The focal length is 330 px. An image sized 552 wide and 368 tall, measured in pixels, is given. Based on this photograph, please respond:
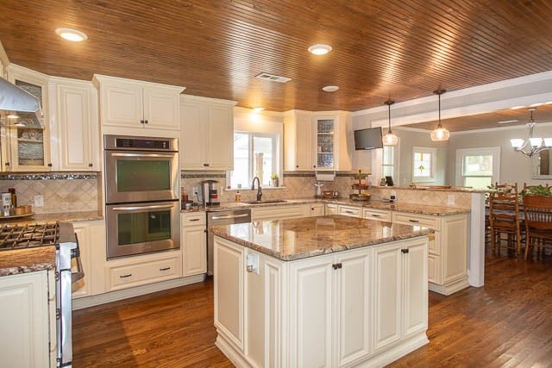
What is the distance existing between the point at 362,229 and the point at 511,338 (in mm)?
1589

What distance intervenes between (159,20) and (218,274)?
1.86m

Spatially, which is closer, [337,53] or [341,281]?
[341,281]

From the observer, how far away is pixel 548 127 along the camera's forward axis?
7363 mm

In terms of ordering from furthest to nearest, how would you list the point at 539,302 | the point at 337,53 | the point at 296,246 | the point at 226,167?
the point at 226,167 → the point at 539,302 → the point at 337,53 → the point at 296,246

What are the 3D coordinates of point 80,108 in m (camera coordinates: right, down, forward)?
(-2.12, -0.82, 3.59)

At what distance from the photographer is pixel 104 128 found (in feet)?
11.4

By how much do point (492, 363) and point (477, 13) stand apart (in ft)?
7.99

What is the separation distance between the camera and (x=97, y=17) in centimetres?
215

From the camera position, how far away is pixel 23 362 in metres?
1.66

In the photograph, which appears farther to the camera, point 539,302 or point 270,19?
point 539,302

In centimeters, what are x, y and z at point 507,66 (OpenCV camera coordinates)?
(226, -115, 323)

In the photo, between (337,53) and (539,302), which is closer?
(337,53)

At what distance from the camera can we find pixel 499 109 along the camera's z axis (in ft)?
12.5

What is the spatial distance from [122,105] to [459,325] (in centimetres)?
396

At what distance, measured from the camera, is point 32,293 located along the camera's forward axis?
166 centimetres

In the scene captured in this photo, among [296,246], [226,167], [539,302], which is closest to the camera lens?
[296,246]

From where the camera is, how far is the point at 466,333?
2812mm

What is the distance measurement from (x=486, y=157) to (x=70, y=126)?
9.10 meters

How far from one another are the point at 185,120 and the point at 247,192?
1.55 metres

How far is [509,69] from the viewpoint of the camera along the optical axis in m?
3.31

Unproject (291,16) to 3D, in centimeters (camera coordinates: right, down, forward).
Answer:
(10, -110, 217)

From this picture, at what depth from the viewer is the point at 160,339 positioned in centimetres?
273
